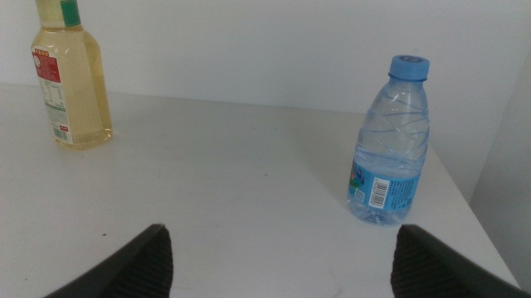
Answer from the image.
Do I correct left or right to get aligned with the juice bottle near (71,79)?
To center on the juice bottle near (71,79), the arm must translate left.
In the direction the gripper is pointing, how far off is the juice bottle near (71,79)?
Moving straight along its axis, the tool tip reaches the level of the juice bottle near (71,79) after 331 mm.
